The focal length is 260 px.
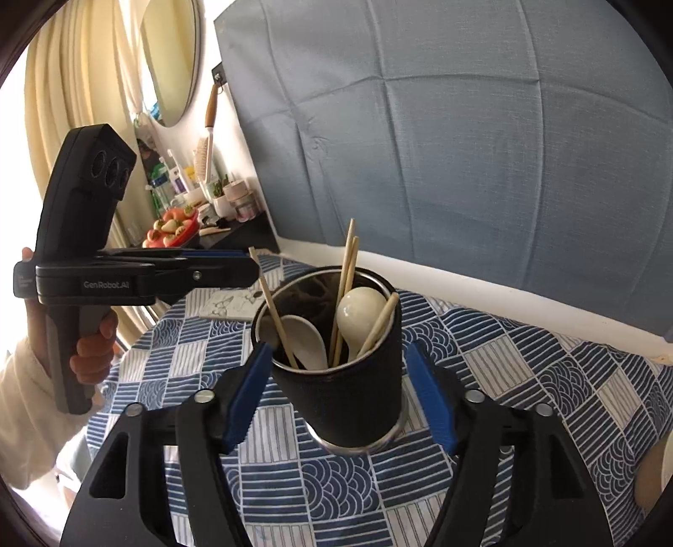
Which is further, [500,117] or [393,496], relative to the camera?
[500,117]

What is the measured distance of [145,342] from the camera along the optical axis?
1.352ft

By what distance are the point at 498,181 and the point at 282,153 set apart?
1.332 feet

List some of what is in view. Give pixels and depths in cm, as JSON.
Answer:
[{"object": "white soup spoon", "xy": [308, 341], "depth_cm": 20.8}, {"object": "dark metal utensil holder", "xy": [344, 391], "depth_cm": 14.8}]

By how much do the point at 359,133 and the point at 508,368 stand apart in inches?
15.31

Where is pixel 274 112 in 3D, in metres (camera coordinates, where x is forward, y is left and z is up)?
(0.419, 0.120, 0.326)

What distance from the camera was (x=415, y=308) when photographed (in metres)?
0.374

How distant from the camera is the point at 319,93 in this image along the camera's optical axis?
0.340 meters

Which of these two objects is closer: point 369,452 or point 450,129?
point 369,452

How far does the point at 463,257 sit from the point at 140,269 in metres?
0.405

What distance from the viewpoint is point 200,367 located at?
0.355 meters

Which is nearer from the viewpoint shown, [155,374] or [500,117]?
[500,117]

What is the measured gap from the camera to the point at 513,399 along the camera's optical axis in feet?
0.728

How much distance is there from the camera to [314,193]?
495 millimetres

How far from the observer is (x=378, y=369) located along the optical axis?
152mm

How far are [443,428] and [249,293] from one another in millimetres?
449

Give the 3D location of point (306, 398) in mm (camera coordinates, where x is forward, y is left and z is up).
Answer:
(156, 19, -77)

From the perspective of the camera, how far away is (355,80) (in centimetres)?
29.2
